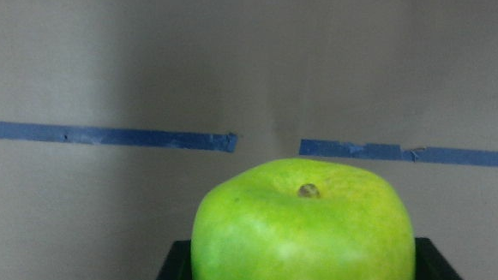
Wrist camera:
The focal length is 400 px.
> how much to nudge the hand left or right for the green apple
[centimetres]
0.3 cm to the left
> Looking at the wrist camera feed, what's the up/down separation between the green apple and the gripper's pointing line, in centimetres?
1.9 cm up
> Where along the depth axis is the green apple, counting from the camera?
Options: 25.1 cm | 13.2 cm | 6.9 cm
13.2 cm
